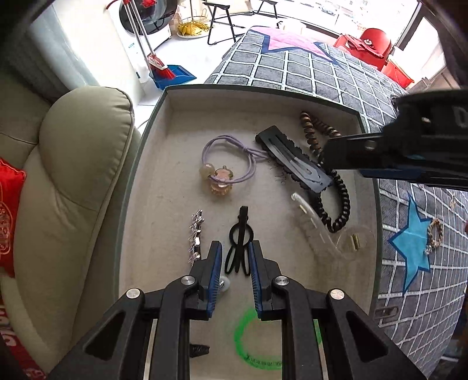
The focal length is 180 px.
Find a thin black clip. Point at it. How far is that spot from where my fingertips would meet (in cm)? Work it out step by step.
Where the fingertips would meet: pixel (235, 246), depth ≈ 13.1 cm
Thin black clip: pixel (241, 248), depth ≈ 14.1 cm
Forward = object depth − fingertip depth = 14.1 − 13.1 = 1.0 cm
Right of the fingertips ≈ 0.5 cm
Down from the fingertips ≈ 0.4 cm
Total distance = √(forward² + right² + down²) = √(1.0² + 0.5² + 0.4²) = 1.2 cm
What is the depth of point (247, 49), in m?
0.224
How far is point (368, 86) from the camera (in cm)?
21.8
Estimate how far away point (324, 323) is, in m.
0.056
